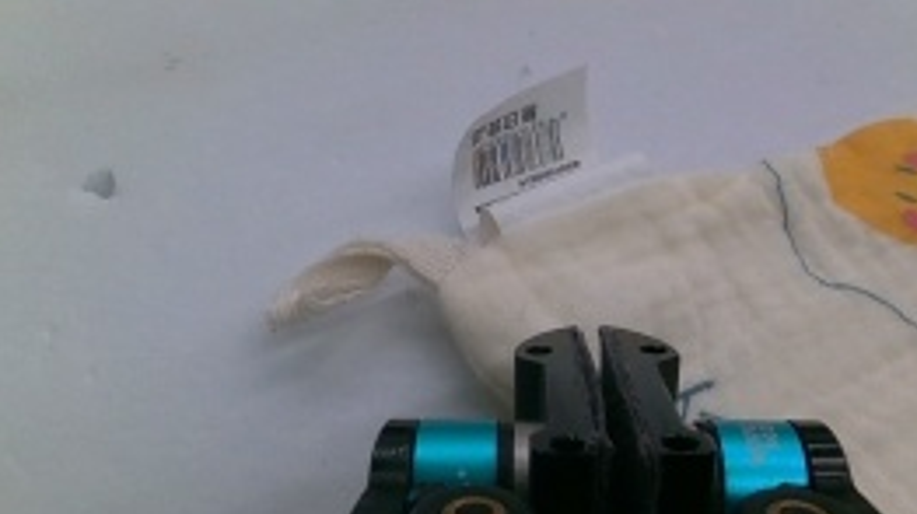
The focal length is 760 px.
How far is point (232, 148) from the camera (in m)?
0.14
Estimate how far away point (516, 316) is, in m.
0.11
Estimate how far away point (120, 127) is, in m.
0.14
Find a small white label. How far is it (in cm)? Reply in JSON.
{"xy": [526, 145], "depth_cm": 13.3}
